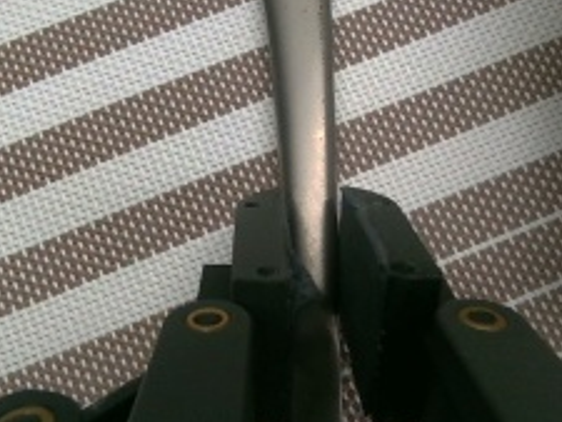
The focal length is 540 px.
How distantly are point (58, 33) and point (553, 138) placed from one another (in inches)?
4.30

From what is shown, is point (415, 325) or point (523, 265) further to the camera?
point (523, 265)

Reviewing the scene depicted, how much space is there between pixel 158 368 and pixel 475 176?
3.15 inches

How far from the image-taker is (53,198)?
0.371 ft

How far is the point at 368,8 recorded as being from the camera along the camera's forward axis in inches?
4.76

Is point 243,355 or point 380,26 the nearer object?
point 243,355

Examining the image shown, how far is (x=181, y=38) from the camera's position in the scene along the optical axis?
119mm

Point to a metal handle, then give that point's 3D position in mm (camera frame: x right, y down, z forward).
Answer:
(303, 81), at (4, -25, 107)

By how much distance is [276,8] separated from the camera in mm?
108

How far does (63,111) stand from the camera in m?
0.116

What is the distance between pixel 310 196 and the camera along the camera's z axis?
0.323 ft

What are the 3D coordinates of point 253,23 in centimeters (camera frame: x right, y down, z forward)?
(-0.6, -4.0, 11.7)

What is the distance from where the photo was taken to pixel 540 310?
11.0cm

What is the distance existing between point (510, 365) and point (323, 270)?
0.126 feet

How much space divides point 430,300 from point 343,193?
0.029 meters

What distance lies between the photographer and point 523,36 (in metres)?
0.120

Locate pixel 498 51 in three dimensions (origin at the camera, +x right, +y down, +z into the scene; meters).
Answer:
(0.047, -0.034, 0.119)
